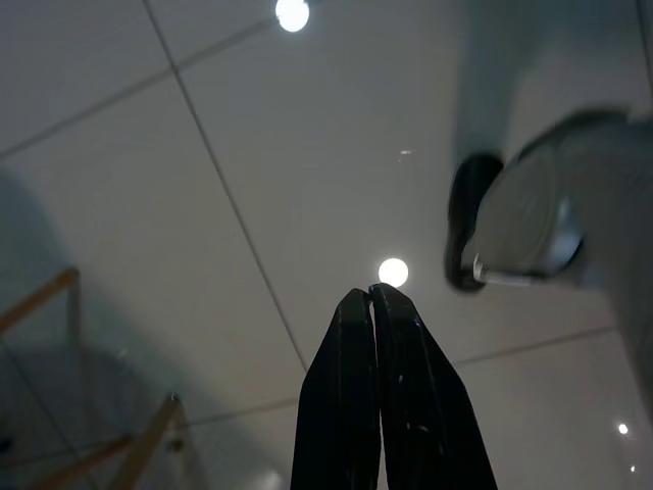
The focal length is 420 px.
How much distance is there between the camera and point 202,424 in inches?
33.38

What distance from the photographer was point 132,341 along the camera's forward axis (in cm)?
81.4

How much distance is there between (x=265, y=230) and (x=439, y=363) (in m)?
0.605

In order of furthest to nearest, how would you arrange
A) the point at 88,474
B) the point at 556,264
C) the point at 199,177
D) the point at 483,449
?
the point at 88,474
the point at 199,177
the point at 556,264
the point at 483,449

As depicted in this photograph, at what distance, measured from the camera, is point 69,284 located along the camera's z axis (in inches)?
31.09

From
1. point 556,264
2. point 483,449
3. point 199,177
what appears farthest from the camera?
point 199,177

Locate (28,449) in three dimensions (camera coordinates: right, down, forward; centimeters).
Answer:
(-70.6, 47.4, 94.7)

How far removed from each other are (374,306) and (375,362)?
0.049 feet

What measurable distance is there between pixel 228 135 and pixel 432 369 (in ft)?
1.970

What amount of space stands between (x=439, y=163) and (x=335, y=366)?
0.557 m

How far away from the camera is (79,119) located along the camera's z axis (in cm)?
65.2

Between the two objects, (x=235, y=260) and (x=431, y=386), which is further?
(x=235, y=260)

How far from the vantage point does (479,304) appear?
2.143 feet

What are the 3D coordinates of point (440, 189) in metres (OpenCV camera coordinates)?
(0.156, -0.080, 0.606)

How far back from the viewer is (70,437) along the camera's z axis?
914mm

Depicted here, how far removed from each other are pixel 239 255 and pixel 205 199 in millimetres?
106

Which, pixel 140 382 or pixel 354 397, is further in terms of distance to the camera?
pixel 140 382

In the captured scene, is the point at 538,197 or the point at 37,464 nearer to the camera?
the point at 538,197

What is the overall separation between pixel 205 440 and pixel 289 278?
44.0 centimetres

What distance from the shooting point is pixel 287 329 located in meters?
0.721

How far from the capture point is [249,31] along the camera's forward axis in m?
0.563

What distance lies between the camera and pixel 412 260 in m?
0.644

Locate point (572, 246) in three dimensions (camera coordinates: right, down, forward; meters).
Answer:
(0.140, 0.001, 0.243)
